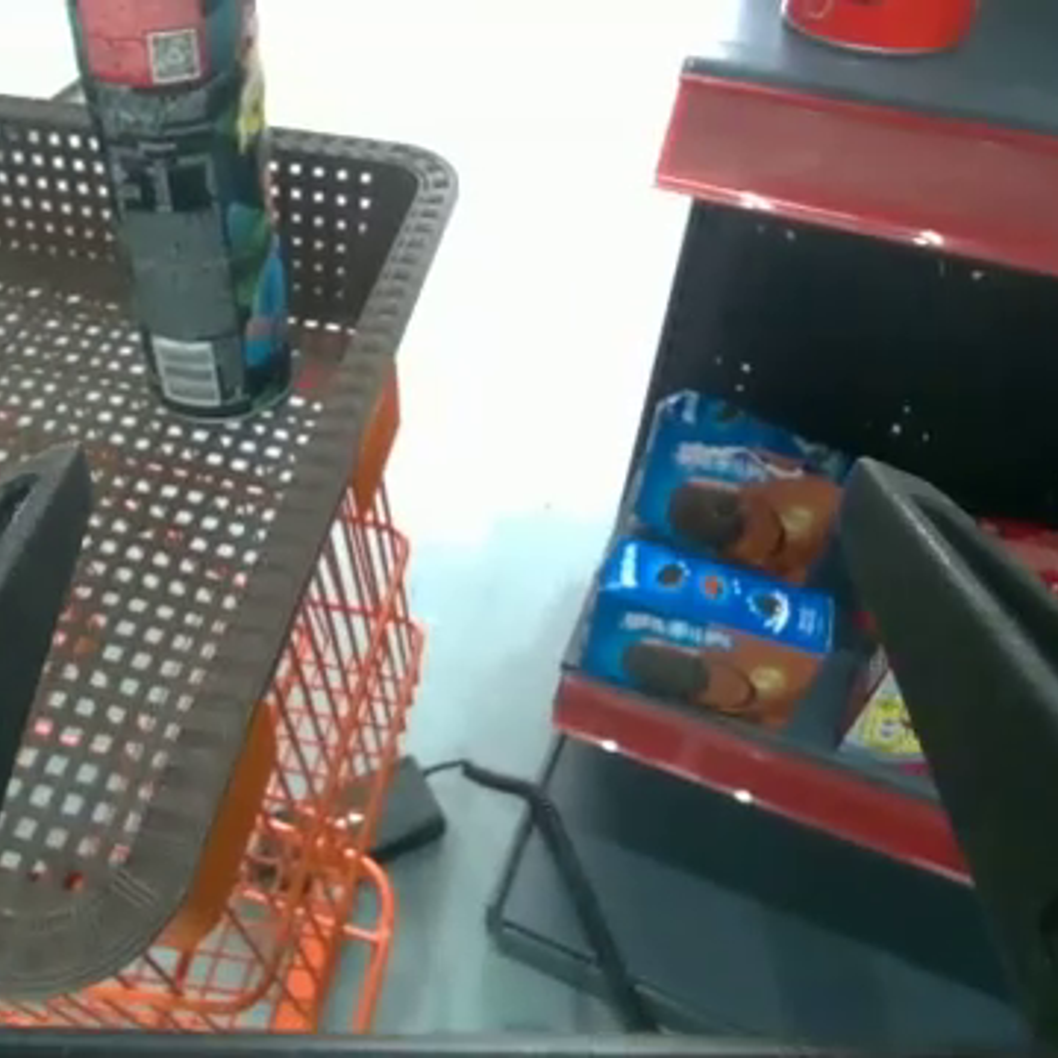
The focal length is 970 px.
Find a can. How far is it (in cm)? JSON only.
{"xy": [168, 48], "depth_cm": 28.3}
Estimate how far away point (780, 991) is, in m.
0.861
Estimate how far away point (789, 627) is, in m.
0.536
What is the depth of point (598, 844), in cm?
95.7
